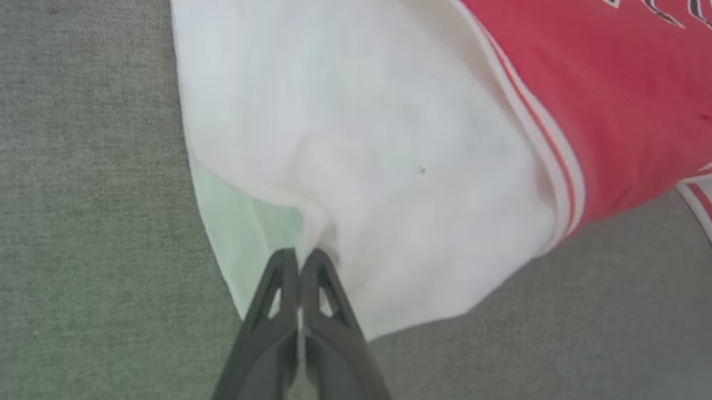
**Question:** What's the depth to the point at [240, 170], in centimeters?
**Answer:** 12.9 centimeters

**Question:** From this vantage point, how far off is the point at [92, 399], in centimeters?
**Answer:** 12.5 centimeters

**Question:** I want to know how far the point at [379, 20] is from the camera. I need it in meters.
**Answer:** 0.145 meters

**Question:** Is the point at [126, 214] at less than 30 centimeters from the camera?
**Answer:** Yep

